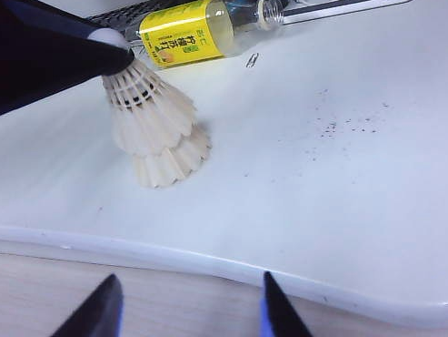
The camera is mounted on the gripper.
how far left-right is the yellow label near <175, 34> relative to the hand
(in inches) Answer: Left by 2.3 inches.
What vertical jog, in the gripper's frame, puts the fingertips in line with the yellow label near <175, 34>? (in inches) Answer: Down by 2.8 inches.
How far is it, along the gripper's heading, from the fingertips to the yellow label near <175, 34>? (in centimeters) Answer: 35.2 centimeters.
